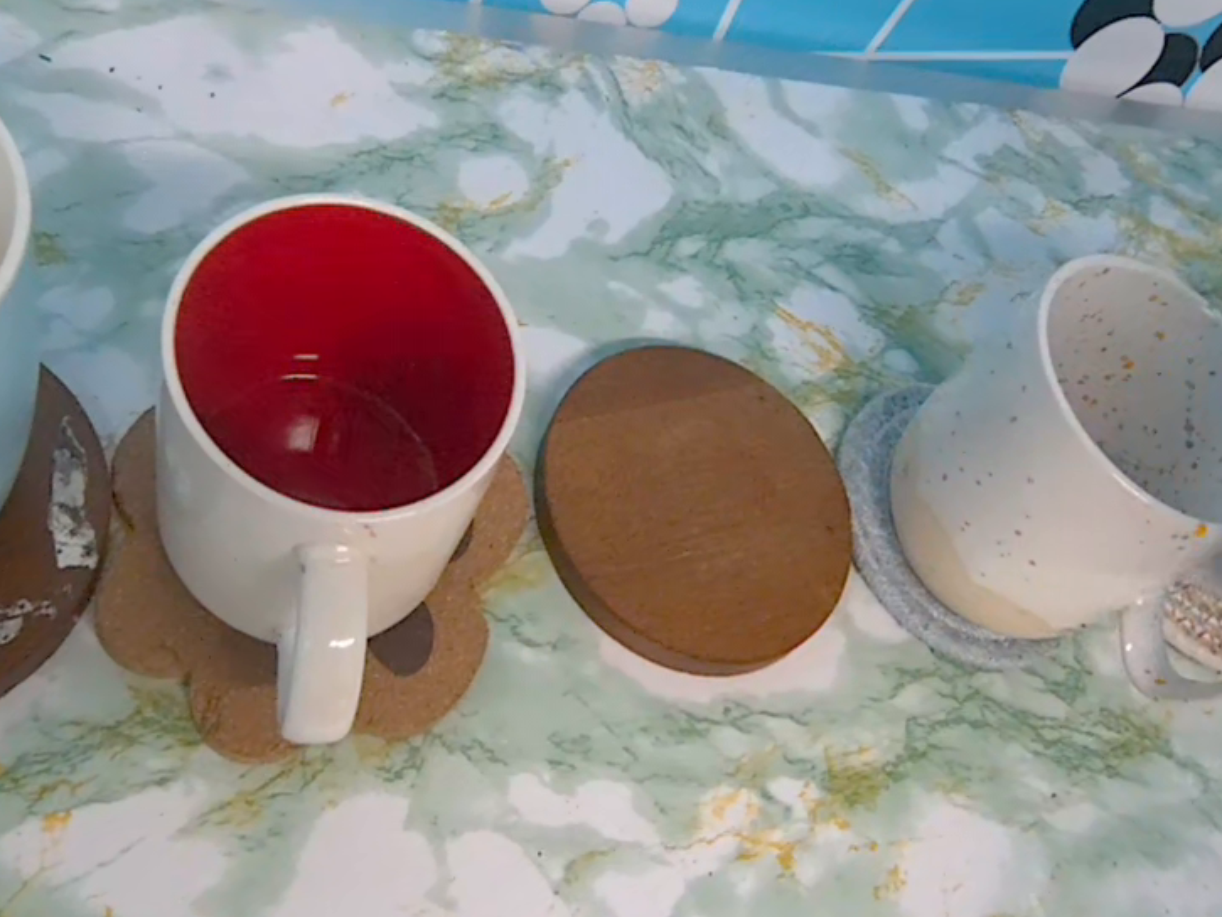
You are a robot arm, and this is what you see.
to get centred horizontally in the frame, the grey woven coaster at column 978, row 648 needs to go left.
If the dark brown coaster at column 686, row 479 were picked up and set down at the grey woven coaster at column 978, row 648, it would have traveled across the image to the right.
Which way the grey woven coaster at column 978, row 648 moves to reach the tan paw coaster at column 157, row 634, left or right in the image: left.
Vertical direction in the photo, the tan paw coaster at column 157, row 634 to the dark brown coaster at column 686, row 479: up.
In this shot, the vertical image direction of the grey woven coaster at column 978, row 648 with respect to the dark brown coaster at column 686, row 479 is down.
